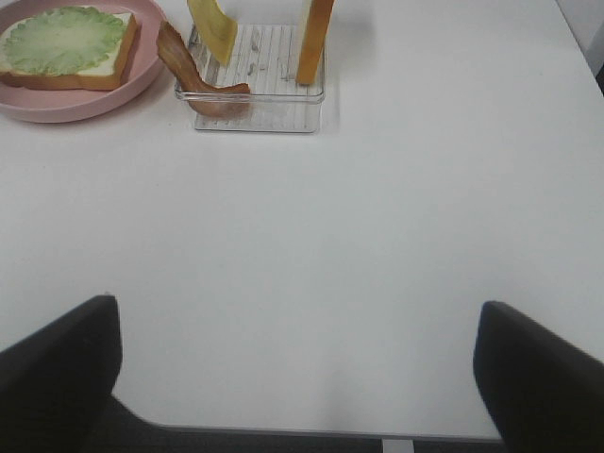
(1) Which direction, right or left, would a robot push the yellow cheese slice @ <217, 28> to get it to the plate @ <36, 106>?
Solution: Left.
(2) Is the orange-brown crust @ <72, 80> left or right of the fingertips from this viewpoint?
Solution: Left.
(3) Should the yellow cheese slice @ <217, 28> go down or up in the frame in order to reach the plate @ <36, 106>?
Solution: Down.
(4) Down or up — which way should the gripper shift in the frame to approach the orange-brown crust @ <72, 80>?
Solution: Up.
